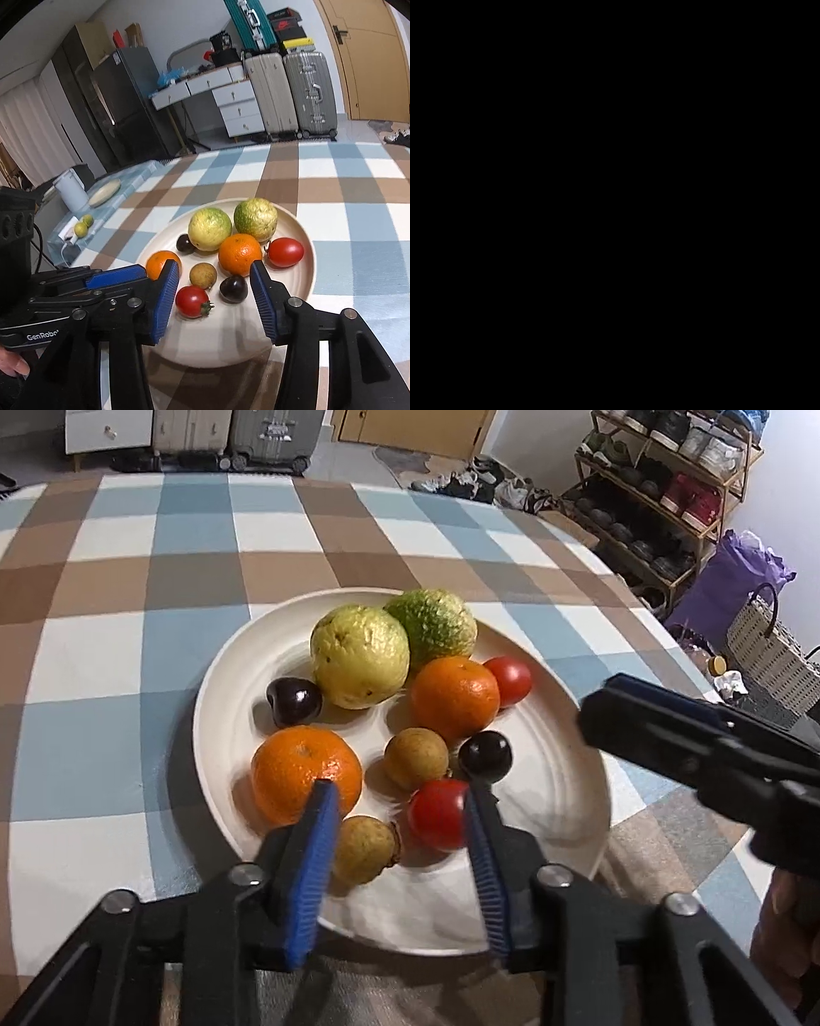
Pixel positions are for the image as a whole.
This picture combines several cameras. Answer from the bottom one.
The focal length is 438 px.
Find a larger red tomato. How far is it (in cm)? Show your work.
Position in the image: (512, 679)
Endpoints: (502, 657), (521, 701)
Size in pixels = sqrt((521 - 502)^2 + (701 - 657)^2) = 48 px
Actual size ≈ 3.0 cm
Depth = focal length * actual size / size in pixels = 438 * 3.0 / 48 = 27.4 cm
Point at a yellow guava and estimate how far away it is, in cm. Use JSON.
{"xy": [360, 657], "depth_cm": 20.6}
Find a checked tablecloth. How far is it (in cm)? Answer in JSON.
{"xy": [58, 661], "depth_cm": 20.0}
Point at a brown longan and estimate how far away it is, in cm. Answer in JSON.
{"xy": [363, 849], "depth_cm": 15.6}
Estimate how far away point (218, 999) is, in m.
0.045
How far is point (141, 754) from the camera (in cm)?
18.5
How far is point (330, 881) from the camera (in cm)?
17.0
